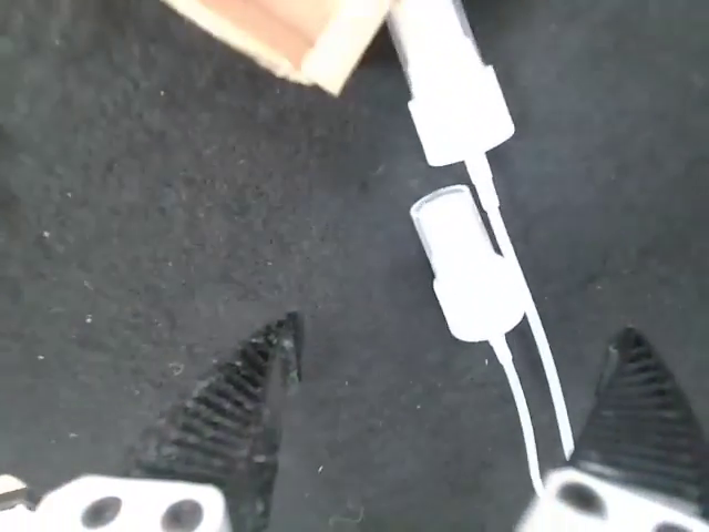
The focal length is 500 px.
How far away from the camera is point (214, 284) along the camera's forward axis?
0.536 feet

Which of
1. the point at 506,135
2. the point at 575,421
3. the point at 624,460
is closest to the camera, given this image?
the point at 624,460

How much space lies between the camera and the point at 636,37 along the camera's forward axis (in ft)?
0.429

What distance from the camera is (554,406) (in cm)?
18.1

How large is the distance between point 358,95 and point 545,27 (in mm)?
51

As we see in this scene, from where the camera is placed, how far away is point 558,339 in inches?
6.66

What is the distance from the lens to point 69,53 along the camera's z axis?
5.33 inches

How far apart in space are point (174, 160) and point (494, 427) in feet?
0.474

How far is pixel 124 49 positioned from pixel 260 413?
103 mm

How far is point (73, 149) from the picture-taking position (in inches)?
5.75

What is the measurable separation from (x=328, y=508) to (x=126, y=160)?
0.153m

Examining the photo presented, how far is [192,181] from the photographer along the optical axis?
0.149 m

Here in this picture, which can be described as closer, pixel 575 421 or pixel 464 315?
pixel 464 315

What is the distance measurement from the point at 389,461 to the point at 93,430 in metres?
0.112

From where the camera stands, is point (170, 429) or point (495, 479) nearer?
point (170, 429)

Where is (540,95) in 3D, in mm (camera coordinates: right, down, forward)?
(52, -44, 137)

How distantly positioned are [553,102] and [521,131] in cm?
1.1

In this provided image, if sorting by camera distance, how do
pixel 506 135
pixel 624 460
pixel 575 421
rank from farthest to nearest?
pixel 575 421 → pixel 506 135 → pixel 624 460

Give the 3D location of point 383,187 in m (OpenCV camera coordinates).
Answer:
(0.011, -0.021, 0.149)

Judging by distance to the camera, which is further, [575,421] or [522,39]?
[575,421]

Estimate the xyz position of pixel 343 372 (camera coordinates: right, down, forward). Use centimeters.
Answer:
(-0.1, 4.0, 17.8)

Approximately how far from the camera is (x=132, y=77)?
138 millimetres

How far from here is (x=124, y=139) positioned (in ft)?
0.475
